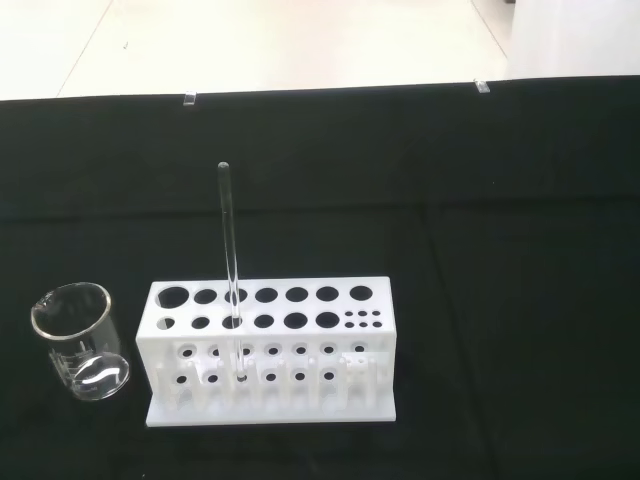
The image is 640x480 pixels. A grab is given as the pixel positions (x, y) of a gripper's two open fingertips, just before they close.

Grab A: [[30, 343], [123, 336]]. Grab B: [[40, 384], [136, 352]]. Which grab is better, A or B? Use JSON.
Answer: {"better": "A", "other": "slips"}

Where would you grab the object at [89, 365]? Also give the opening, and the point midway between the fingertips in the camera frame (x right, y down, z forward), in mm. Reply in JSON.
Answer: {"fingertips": [[29, 350], [127, 310]], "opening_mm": 89, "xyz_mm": [-225, 82, 569]}

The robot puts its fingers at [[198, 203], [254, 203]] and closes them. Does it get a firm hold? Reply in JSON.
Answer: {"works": true}

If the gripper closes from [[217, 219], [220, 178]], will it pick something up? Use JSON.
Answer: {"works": true}

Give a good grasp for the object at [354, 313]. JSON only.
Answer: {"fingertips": [[202, 214], [261, 192]]}

